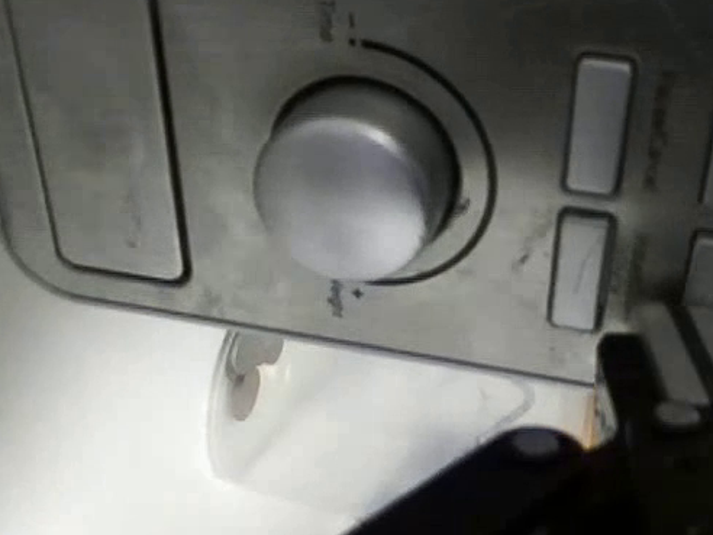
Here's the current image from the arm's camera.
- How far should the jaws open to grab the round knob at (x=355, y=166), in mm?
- 31 millimeters.
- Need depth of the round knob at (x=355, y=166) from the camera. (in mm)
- 158 millimeters.
